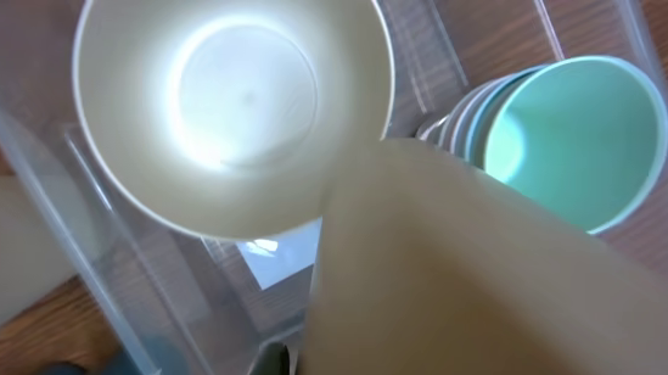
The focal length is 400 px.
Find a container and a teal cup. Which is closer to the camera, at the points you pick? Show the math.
Container: pixel (202, 312), depth ≈ 33.1 cm
Teal cup: pixel (570, 141), depth ≈ 20.5 cm
Depths: 20.5 < 33.1
Closer to the camera: teal cup
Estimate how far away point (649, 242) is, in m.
0.321
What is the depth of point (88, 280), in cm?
18.7
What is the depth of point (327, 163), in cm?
25.0
